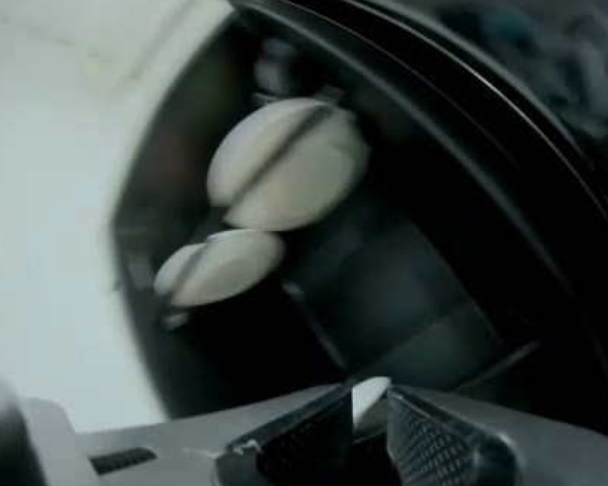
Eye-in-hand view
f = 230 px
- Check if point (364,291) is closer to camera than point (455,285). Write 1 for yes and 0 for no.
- 0
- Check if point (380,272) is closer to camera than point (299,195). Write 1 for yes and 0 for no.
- 0
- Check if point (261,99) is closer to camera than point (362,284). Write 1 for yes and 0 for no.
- 1
